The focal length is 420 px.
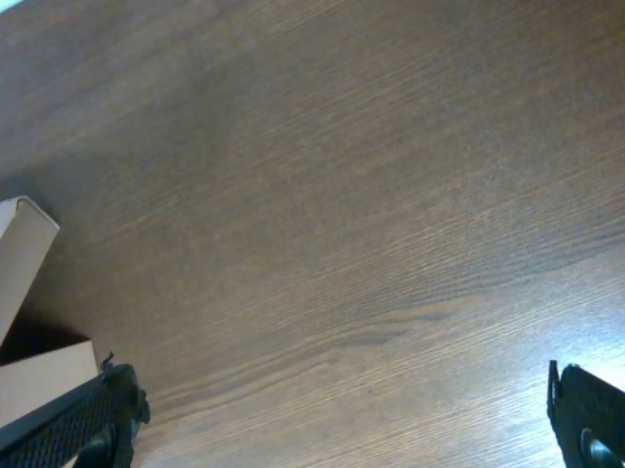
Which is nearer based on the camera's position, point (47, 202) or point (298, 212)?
point (298, 212)

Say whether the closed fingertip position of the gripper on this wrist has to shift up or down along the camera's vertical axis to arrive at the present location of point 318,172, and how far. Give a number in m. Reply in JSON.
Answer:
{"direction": "up", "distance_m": 0.087}

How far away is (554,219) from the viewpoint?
1.031 ft

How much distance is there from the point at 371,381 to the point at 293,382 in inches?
2.59

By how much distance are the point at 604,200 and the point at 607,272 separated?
5.5 cm

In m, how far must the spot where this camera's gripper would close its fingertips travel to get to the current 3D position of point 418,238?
0.257

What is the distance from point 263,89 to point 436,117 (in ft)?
0.492

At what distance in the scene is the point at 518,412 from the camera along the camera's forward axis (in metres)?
0.317

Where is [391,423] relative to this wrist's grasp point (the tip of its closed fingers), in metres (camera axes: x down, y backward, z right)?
(0.119, -0.244, 0.056)

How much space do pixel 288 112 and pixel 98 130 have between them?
0.180 metres

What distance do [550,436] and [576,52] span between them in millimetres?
302

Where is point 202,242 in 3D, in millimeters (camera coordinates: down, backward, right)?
(7, -378, -95)

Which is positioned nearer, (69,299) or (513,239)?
(513,239)

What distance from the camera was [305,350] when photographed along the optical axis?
0.356 m

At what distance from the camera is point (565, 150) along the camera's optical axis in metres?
0.313

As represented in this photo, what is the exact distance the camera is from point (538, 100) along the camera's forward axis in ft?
1.047

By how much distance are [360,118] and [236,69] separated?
11.9 cm

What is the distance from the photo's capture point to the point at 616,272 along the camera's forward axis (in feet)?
0.995

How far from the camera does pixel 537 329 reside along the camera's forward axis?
1.034 ft

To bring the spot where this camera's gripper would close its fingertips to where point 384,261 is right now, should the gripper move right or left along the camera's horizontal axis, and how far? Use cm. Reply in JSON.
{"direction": "right", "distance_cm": 5.2}

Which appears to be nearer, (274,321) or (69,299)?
(274,321)

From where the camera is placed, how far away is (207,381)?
0.374 m

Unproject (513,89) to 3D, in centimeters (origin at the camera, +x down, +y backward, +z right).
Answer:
(-11.6, -32.3, 16.1)

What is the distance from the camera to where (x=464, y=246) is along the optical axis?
12.95 inches

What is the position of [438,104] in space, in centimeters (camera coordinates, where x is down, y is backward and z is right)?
(-10.6, -33.6, 10.3)
